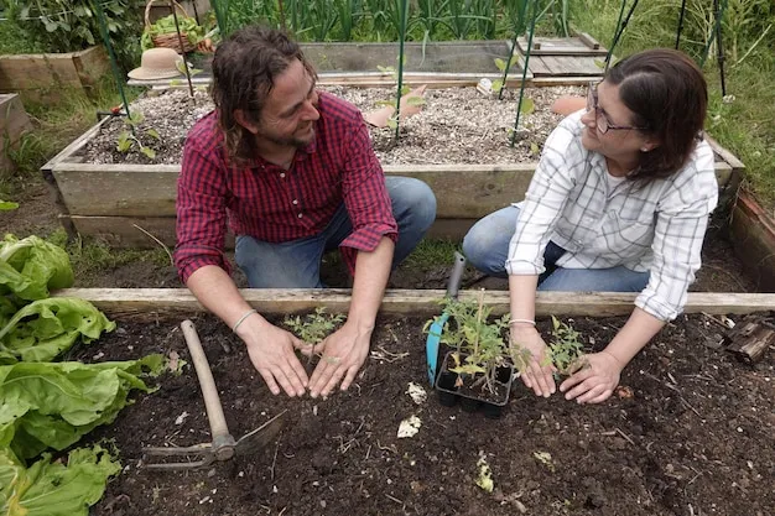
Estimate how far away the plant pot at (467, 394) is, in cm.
152.1
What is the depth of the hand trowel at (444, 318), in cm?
155.9
